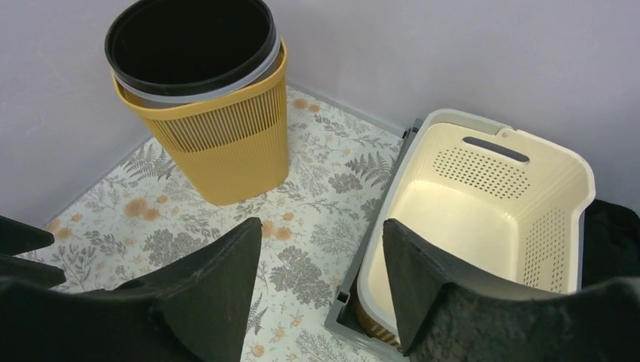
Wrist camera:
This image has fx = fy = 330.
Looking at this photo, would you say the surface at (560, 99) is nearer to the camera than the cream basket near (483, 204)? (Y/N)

Y

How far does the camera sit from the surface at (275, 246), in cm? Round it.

64 centimetres

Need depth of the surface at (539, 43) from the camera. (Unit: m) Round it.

0.51 metres

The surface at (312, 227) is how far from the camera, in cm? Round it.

66 centimetres

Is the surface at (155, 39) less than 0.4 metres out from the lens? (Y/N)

N

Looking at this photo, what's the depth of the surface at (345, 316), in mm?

428 millimetres

